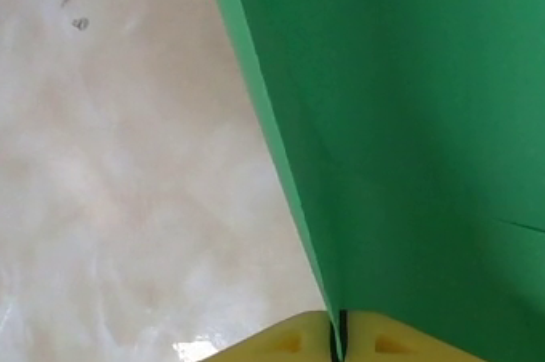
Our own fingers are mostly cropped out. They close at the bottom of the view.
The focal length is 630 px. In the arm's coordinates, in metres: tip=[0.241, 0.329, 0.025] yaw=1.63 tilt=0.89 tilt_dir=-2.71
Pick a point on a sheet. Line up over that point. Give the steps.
Sheet: pixel (433, 39)
Where the gripper would land: (377, 347)
Error right in the image ≈ 0.014 m
Error up in the image ≈ 0.053 m
Image right, in the arm's axes = (cos(yaw), sin(yaw)) = (cos(1.63), sin(1.63)) = (-0.059, 0.998)
Image up, in the arm's axes = (-sin(yaw), cos(yaw)) = (-0.998, -0.059)
Move = error right · image right + error up · image up = 0.014 · (-0.059, 0.998) + 0.053 · (-0.998, -0.059) = (-0.054, 0.011) m
Target = tip + move = (0.241, 0.329) + (-0.054, 0.011) = (0.187, 0.340) m
Distance to move = √((-0.054)² + 0.011²) = 0.055 m
Lined up to begin with (within 0.02 m)? 0.055 ≥ 0.02, so no
